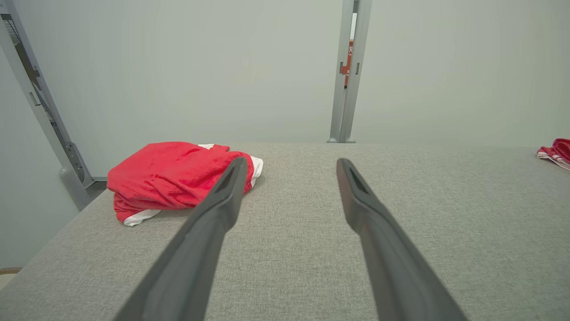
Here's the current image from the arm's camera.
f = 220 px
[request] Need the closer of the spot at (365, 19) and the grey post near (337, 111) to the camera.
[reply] The spot at (365, 19)
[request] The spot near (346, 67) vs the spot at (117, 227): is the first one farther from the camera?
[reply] Yes
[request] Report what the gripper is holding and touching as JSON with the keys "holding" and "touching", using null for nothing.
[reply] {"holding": null, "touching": null}
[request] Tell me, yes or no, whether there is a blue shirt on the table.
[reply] No, there isn't one.
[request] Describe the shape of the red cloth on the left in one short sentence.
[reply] It is a low, rounded, irregular bundle.
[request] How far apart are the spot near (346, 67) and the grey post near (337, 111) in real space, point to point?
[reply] Approx. 14.4 cm
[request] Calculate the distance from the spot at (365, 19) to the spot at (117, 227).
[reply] Approx. 75.1 cm
